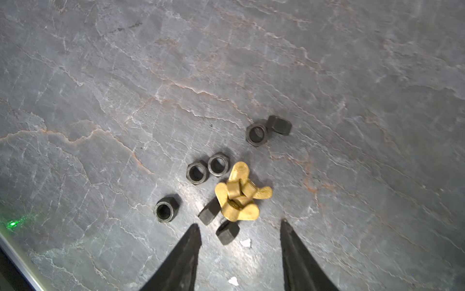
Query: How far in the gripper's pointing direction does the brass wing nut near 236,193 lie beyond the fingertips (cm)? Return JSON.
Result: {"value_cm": 5.5}
